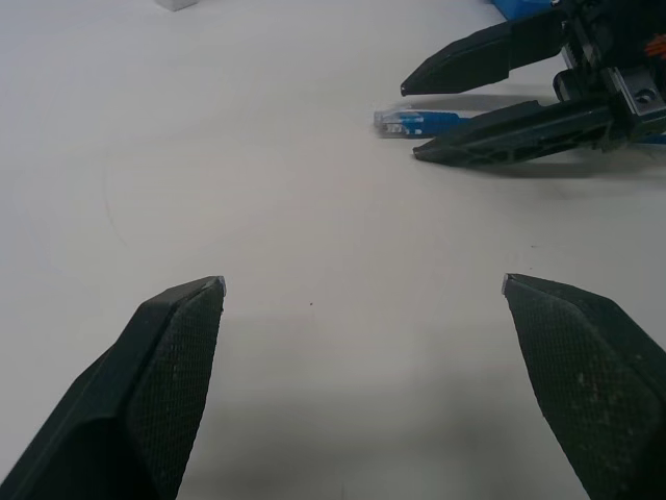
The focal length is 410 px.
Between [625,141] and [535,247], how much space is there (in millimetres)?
58

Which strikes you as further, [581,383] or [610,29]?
[610,29]

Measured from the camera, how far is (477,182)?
0.189 m

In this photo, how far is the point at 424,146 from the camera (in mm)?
187

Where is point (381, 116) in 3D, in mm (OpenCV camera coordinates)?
(23, -66, 199)

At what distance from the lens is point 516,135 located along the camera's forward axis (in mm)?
167

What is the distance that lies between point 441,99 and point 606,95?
0.272 feet

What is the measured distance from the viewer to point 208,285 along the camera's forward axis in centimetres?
9.2

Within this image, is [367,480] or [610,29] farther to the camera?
[610,29]

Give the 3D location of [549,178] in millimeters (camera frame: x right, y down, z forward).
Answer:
(103, -35, 193)

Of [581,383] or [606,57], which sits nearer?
[581,383]

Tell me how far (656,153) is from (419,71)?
13.0 centimetres

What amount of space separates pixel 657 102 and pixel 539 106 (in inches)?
1.58

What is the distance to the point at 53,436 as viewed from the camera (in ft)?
0.181

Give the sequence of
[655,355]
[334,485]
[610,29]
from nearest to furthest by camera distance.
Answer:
[655,355]
[334,485]
[610,29]

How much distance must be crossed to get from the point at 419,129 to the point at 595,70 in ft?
0.245

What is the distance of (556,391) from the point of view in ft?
0.255

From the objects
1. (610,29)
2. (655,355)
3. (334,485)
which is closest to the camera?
(655,355)

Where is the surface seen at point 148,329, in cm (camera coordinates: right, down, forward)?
(-3.1, 1.3, 6.9)

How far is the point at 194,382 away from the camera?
0.263 ft

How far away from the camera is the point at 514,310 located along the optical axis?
0.320 feet

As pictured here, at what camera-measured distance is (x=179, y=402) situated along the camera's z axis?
72mm

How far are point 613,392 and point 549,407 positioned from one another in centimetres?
1.9
